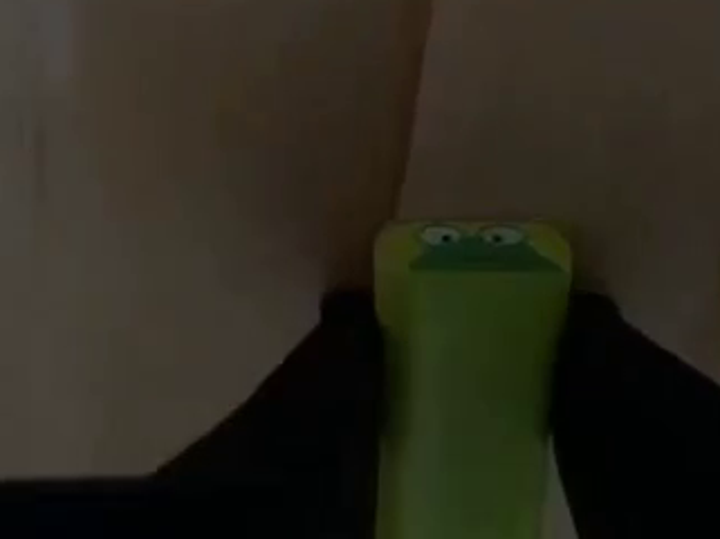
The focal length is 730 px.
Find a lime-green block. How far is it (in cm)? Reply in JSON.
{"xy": [463, 385], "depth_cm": 9.1}
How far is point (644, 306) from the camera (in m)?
0.10
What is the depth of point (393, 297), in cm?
8.9
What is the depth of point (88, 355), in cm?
11.9
